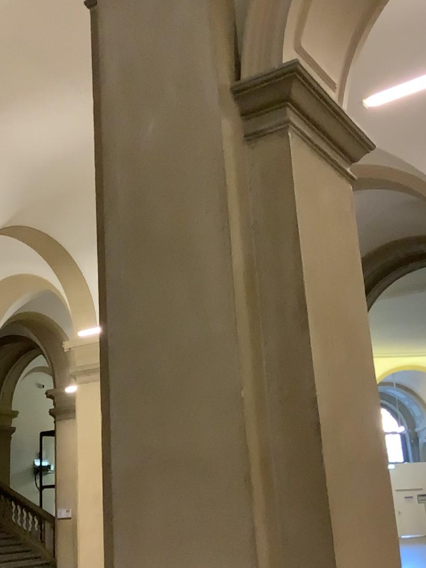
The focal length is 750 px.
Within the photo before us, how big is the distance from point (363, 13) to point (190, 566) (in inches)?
93.8

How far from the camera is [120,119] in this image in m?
2.92

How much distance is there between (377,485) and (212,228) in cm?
108

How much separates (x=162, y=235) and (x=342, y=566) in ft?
4.12

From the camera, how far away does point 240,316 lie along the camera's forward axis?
2.47 metres

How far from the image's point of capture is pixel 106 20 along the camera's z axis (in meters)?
3.09

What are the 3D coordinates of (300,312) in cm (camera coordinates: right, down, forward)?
(30, 10, 263)

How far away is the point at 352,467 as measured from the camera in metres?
2.56

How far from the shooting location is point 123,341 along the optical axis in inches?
106

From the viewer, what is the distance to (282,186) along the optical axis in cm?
267

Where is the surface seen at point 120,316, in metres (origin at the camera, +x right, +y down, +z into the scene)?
(-0.34, 0.12, 2.72)

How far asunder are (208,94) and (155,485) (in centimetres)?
140

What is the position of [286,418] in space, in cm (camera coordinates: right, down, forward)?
(24, 45, 249)

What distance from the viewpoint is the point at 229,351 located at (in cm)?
245

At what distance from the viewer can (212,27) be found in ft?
9.35

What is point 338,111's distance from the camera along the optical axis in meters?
3.21
